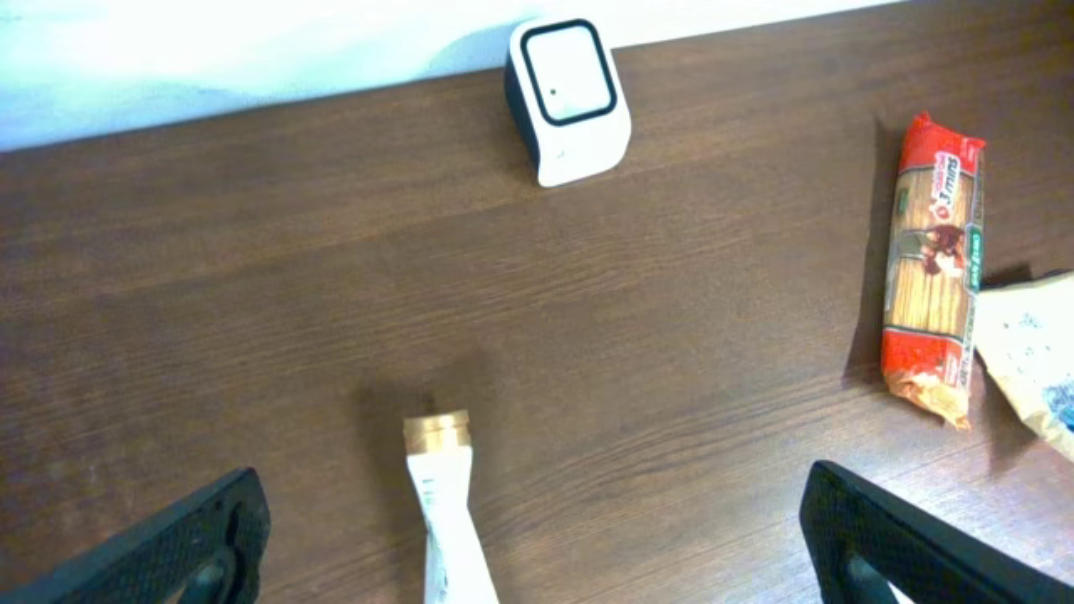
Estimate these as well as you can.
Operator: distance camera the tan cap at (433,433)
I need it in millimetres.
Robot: roughly 387 millimetres
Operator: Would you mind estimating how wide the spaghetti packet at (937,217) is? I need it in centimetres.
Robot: roughly 8.6 centimetres
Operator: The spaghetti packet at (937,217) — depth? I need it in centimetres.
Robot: roughly 53.2 centimetres
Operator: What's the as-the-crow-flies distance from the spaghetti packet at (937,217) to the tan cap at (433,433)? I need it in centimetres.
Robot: roughly 52.1 centimetres
